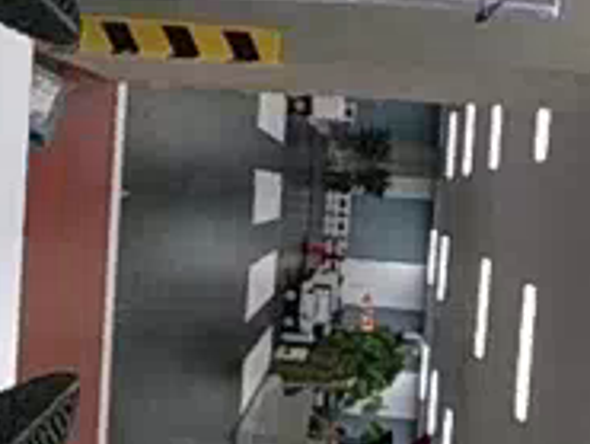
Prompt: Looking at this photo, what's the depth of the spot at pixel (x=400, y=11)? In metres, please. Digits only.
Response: 2.01

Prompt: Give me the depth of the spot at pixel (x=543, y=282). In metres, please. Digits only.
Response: 5.92

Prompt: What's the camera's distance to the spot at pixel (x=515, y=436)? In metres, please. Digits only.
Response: 6.60

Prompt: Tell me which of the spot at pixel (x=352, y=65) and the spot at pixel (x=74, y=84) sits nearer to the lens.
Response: spot at pixel (x=352, y=65)

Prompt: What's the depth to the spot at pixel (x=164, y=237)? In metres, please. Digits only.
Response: 3.94

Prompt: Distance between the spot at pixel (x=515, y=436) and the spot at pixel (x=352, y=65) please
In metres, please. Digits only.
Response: 5.51

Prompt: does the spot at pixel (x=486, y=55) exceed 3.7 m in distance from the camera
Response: no

